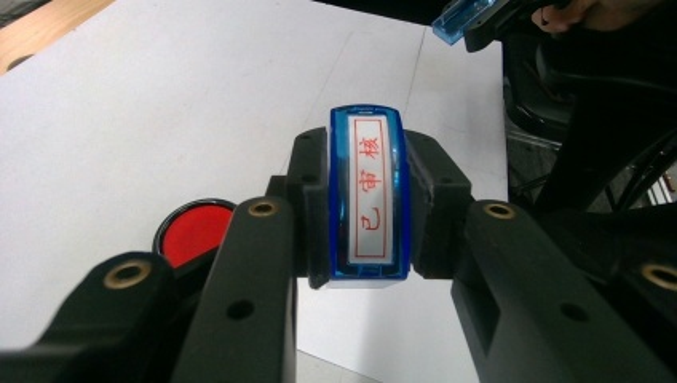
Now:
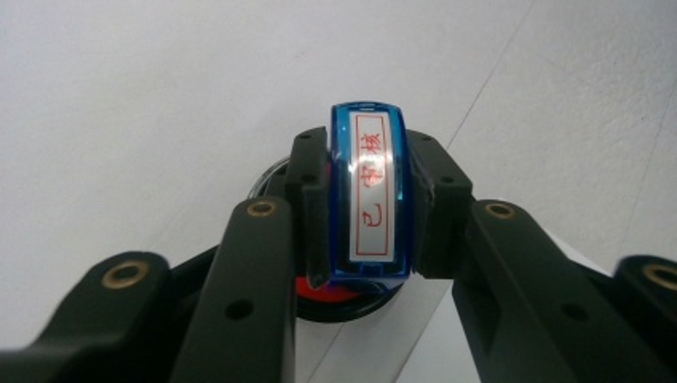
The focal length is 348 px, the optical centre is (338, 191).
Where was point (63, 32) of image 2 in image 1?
[29, 178]
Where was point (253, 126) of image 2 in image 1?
[155, 202]
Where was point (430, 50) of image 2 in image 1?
[258, 139]
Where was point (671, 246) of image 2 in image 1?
hidden
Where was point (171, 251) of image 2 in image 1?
hidden
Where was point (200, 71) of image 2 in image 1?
[119, 180]
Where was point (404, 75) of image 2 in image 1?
[244, 155]
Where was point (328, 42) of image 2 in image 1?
[196, 148]
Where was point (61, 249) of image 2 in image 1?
[42, 293]
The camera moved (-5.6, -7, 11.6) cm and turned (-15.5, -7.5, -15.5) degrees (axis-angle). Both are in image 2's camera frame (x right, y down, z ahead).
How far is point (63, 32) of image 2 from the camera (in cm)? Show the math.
In image 1: (29, 178)
Lens distortion: small
With the camera's turn undone = (29, 178) rotated by (15.5, 7.5, 15.5) degrees = (109, 11)
Parallax in x = 109 - 63 = 46 px
Pixels from centre = 109 - 338 = -229 px
Depth = (focal length × move right - pixels from centre × move ahead) / parallax = (348 × (-5.6) - (-229) × 11.6) / 46 = (-1948.8 - (-2656.4)) / 46 = 707.6 / 46 = 15.4 cm
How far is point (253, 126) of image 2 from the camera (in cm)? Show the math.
In image 1: (155, 202)
Lens distortion: small
With the camera's turn undone = (155, 202) rotated by (15.5, 7.5, 15.5) degrees = (219, 66)
Parallax in y = 66 - 126 = -60 px
Pixels from centre = 66 - 191 = -125 px
Depth = (focal length × move down - pixels from centre × move ahead) / parallax = (348 × (-7) - (-125) × 11.6) / (-60) = (-2436 - (-1450)) / (-60) = -986 / (-60) = 16.4 cm
